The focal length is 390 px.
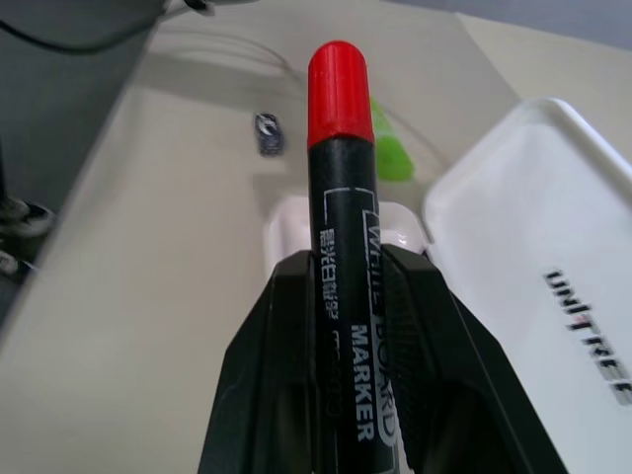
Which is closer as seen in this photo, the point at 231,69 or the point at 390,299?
the point at 390,299

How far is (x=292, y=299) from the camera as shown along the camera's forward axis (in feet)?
0.24

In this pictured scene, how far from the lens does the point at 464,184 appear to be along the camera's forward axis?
23.8 centimetres

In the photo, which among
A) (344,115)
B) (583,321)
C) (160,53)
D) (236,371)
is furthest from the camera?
(160,53)

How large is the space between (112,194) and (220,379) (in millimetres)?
194

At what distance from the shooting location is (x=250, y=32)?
0.39 meters

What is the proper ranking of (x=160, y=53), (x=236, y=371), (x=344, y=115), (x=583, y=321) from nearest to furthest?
(x=236, y=371)
(x=344, y=115)
(x=583, y=321)
(x=160, y=53)

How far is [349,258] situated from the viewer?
87 mm

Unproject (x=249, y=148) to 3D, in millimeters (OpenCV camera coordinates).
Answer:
(-43, -62, 275)

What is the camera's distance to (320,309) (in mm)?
85

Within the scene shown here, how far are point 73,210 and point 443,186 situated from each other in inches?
8.59

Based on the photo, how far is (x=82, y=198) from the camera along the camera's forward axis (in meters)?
0.21

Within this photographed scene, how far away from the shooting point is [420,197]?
0.28m

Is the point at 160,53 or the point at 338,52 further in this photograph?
the point at 160,53

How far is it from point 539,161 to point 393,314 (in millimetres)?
168

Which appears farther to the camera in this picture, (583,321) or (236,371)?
(583,321)

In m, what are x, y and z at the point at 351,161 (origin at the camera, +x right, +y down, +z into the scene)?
(0.010, -0.018, 0.093)

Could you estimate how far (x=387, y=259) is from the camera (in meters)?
0.09

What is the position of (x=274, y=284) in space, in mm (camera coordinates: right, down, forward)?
(-7, 10, 77)

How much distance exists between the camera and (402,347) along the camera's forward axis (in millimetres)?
73

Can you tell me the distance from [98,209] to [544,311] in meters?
0.23

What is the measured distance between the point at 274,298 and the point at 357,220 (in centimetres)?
2.9

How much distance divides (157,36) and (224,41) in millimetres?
60
